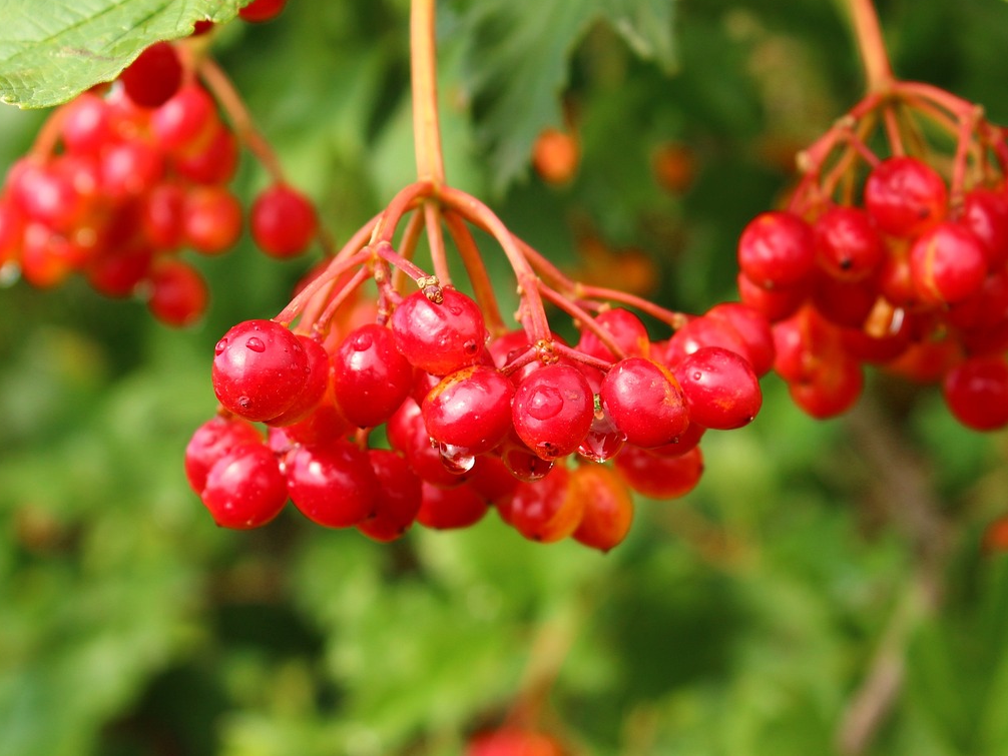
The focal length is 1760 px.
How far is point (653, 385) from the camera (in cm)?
15.0
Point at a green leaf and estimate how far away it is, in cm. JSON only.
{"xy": [558, 18], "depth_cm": 22.1}
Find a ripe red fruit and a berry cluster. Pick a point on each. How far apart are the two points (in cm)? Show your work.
Ripe red fruit: at (370, 375), depth ≈ 15.5 cm
Berry cluster: at (463, 392), depth ≈ 14.9 cm
Difference across the image ≈ 0.8 cm
Depth difference = 15.5 - 14.9 = 0.6 cm
Straight-line distance = sqrt(difference across the image^2 + depth difference^2) = sqrt(0.8^2 + 0.6^2) = 1.0 cm
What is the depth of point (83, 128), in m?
0.242
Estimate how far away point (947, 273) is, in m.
0.169
